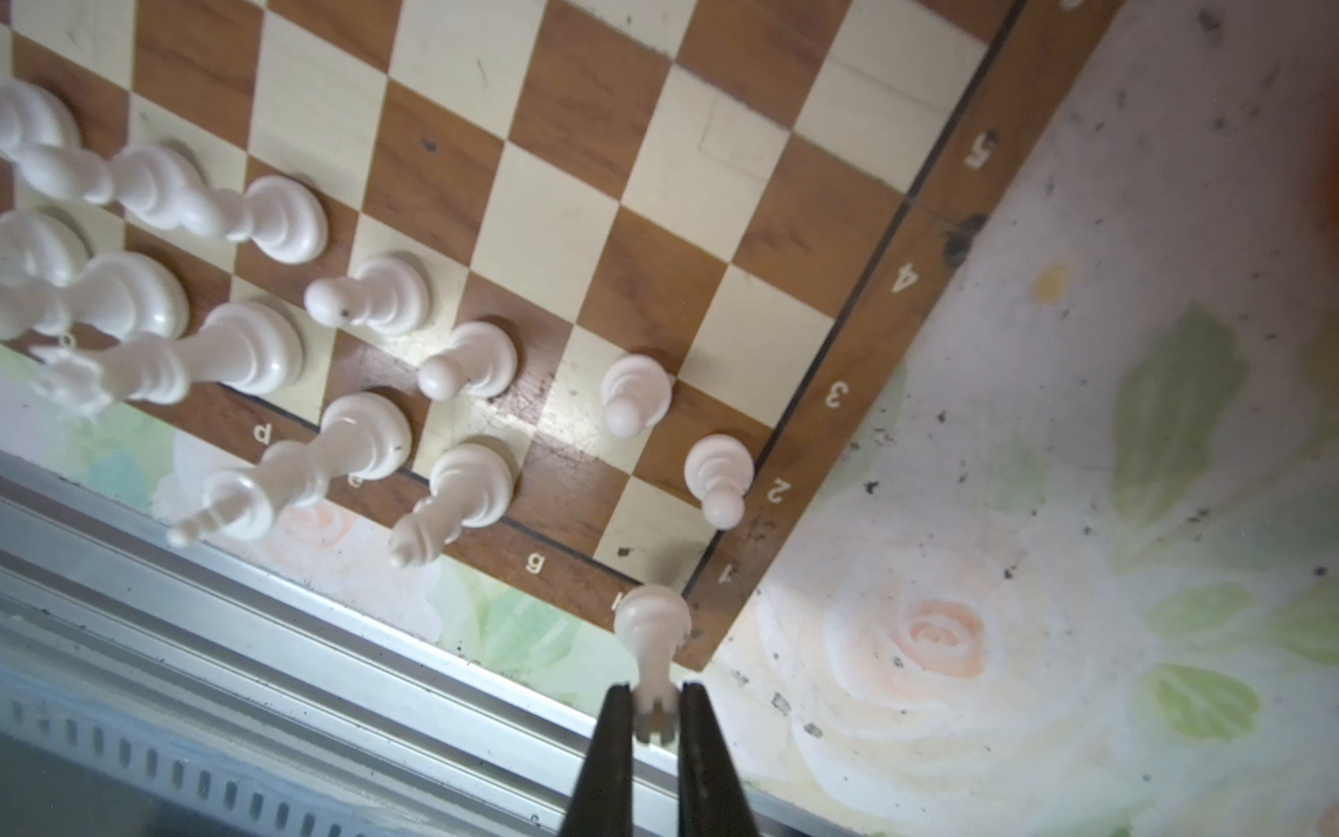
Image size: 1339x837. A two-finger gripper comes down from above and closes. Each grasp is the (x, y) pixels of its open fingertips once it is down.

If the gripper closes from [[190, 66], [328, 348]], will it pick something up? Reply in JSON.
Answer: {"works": false, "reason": "blocked"}

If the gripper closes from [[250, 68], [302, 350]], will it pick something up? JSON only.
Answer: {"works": false, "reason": "blocked"}

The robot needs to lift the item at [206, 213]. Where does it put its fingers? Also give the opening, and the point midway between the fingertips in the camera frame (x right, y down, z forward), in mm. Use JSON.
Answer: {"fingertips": [[240, 123], [309, 300]], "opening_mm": 32, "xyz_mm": [-79, -44, 97]}

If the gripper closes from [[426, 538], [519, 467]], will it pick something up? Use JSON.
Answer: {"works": true}

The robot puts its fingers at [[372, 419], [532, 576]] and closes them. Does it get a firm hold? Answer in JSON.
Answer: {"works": false, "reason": "blocked"}

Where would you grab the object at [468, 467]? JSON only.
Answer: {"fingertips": [[455, 561], [476, 415]]}

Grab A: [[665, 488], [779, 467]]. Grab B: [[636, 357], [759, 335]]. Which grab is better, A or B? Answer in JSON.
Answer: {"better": "A", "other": "misses"}

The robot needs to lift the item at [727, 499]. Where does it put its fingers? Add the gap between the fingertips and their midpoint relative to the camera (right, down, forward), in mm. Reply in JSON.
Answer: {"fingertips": [[672, 455], [780, 476]], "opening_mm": 25, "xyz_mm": [16, 5, 107]}

